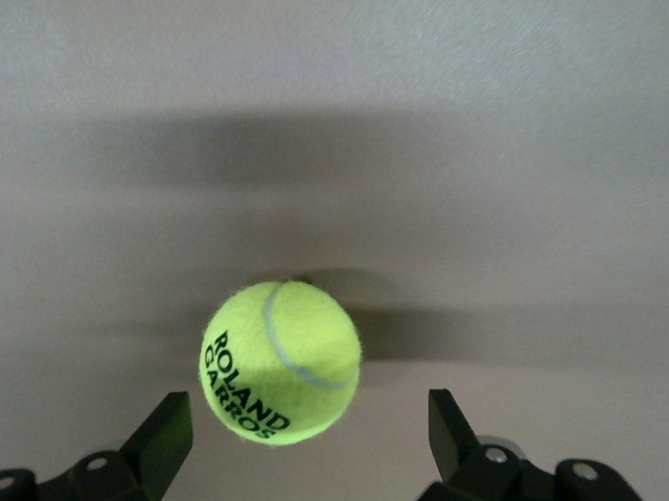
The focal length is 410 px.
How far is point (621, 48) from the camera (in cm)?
14.8
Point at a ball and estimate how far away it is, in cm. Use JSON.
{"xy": [282, 352], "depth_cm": 14.9}
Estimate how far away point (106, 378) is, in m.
0.225
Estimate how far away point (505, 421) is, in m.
0.211
